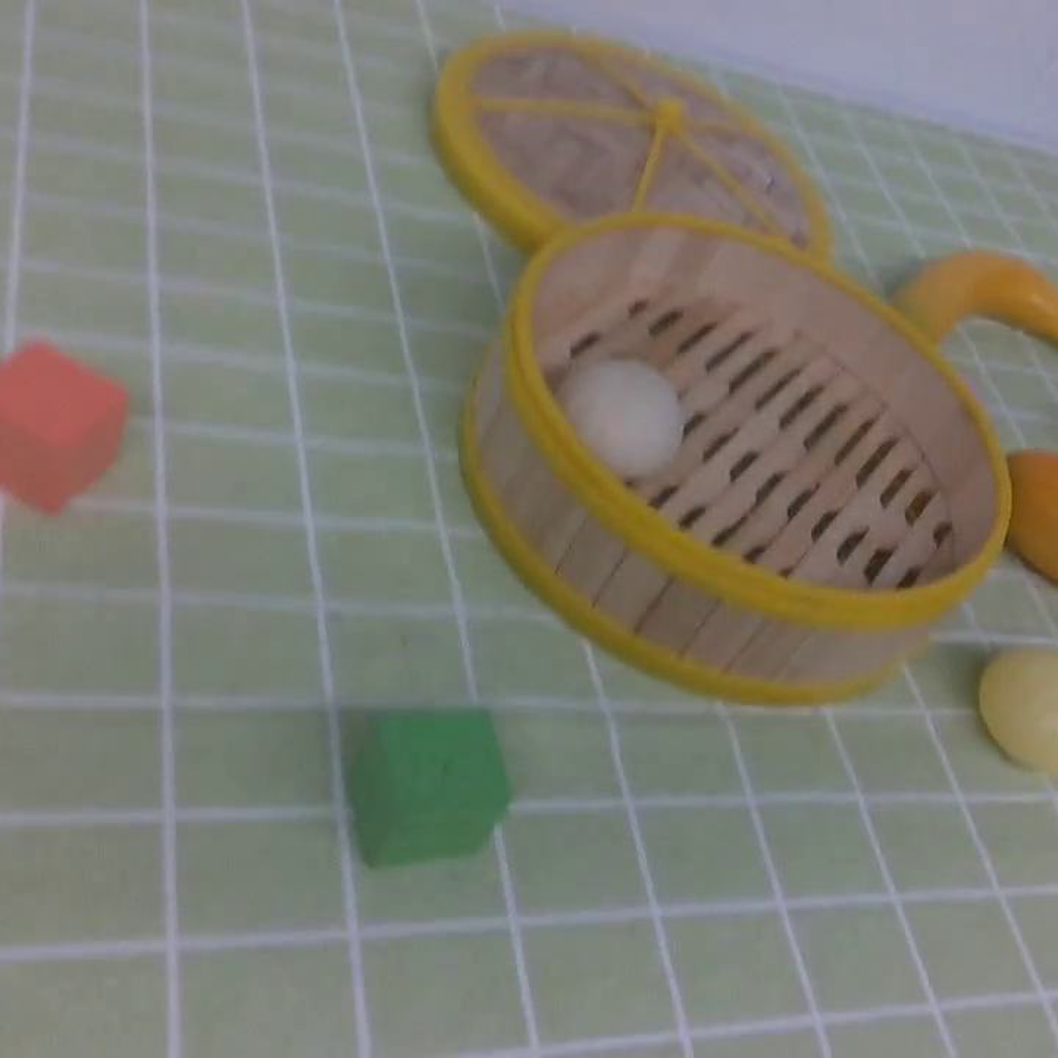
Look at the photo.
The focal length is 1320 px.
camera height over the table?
13.7 inches.
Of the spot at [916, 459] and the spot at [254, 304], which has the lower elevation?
The spot at [254, 304].
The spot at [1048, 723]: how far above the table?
1.3 inches.
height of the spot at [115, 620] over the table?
0.0 inches.
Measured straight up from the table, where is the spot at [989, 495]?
2.5 inches.
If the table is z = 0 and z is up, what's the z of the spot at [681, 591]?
1.8 inches.
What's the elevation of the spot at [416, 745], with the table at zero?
1.3 inches.
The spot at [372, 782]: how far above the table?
0.8 inches.
